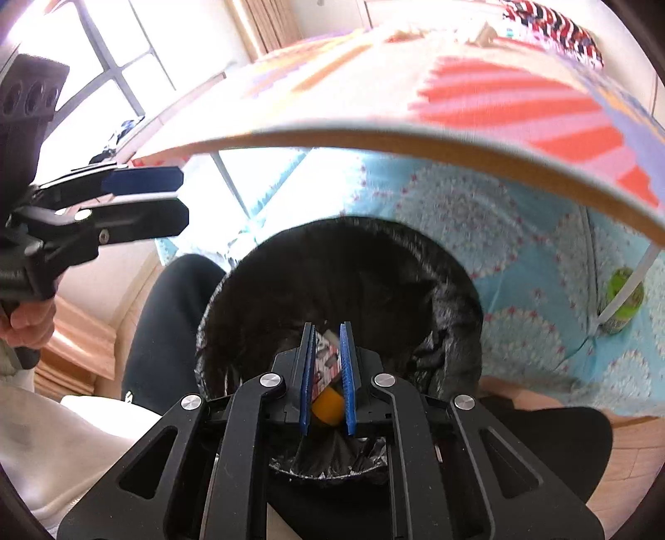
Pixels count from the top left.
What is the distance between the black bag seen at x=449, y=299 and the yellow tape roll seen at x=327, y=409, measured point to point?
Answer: Around 7.9 inches, point to point.
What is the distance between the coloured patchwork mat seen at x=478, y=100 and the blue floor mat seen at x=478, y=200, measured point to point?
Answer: Around 11.9 inches, point to point.
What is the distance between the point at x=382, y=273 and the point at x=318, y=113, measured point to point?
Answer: Around 6.0 inches, point to point.
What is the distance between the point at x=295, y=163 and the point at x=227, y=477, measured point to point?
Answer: Around 25.7 inches, point to point.
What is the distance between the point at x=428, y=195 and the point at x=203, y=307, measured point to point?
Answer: Around 15.8 inches, point to point.
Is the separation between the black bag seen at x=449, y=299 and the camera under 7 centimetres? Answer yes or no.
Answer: No.
